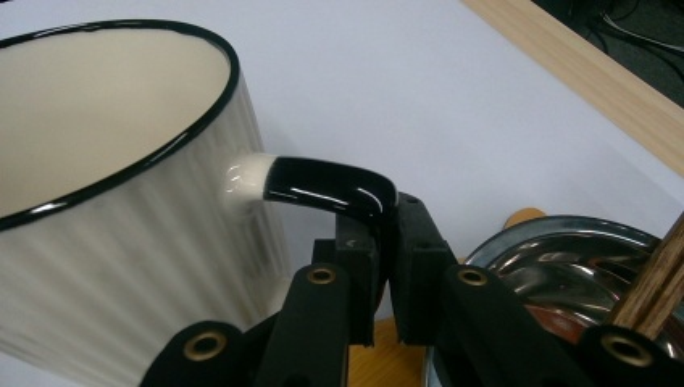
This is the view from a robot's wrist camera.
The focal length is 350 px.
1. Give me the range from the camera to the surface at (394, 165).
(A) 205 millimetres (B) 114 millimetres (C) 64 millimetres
A
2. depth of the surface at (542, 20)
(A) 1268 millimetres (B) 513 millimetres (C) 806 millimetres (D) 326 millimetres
D
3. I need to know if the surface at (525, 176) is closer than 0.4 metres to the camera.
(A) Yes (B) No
A
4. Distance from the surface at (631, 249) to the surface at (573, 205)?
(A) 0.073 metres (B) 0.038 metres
A
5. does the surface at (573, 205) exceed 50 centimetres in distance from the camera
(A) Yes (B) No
B
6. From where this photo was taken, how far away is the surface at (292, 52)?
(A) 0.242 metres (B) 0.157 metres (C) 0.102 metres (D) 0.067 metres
A
